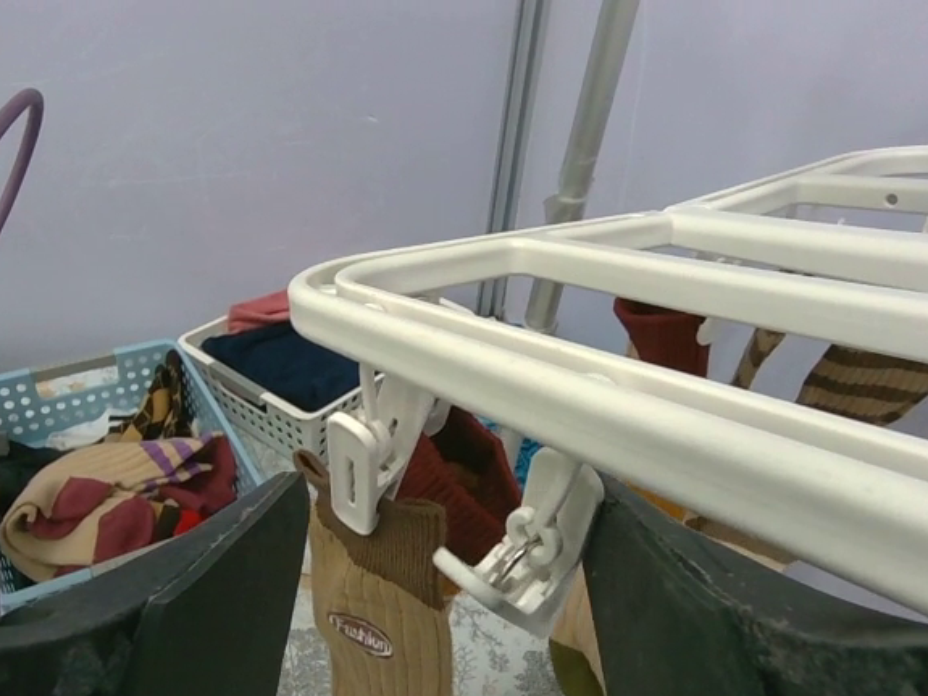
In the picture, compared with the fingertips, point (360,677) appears lower.
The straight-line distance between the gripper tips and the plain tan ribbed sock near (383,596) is 6.6 centimeters.
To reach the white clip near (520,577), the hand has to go right.
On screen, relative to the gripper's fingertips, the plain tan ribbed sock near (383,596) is lower.
